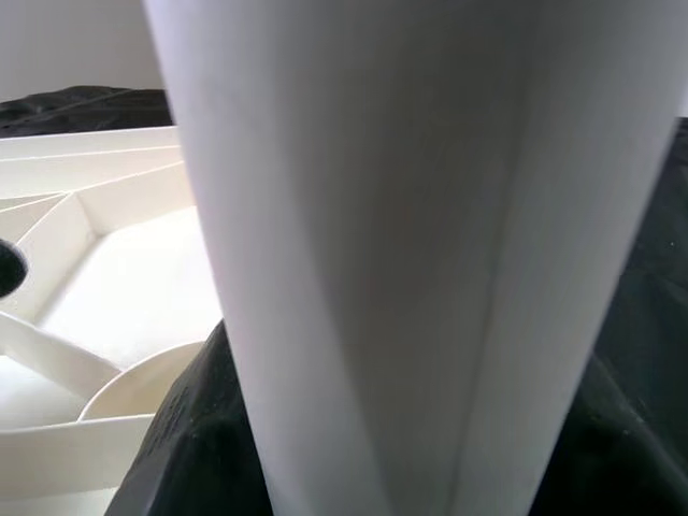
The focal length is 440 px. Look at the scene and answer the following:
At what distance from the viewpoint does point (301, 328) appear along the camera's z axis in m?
0.054

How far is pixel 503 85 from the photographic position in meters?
0.041

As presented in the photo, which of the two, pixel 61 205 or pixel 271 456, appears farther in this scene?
pixel 61 205

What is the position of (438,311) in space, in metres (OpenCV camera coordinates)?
(0.011, 0.007, 0.051)

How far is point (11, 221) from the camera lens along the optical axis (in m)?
0.239

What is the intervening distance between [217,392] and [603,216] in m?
0.055

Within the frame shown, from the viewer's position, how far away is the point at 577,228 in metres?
0.050

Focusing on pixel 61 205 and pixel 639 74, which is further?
pixel 61 205

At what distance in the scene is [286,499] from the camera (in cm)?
6.1

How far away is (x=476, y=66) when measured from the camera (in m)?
0.040

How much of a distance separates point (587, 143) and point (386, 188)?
2.2 cm

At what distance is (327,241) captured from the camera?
4.8cm

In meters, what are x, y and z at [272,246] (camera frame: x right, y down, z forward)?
(-0.008, -0.001, 0.051)

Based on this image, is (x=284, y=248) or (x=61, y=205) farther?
(x=61, y=205)

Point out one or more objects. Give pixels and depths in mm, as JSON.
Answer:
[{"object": "leg", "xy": [410, 246], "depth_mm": 47}]

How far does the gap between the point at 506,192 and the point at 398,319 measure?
1.9 centimetres

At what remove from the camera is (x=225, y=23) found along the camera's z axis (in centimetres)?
4.1
